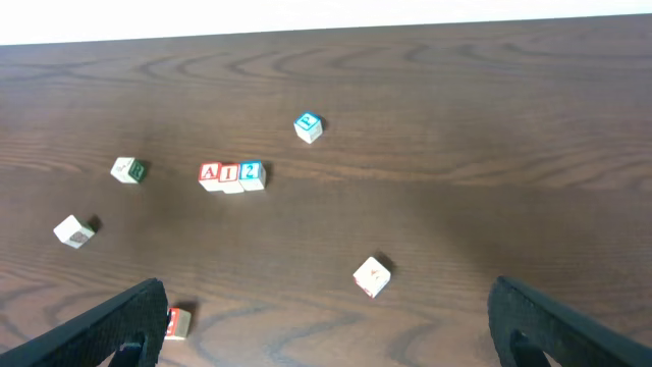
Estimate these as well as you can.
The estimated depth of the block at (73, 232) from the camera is 45.6 centimeters.
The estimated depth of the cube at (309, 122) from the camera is 49.4 centimeters.
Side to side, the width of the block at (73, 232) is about 4.0 centimeters.
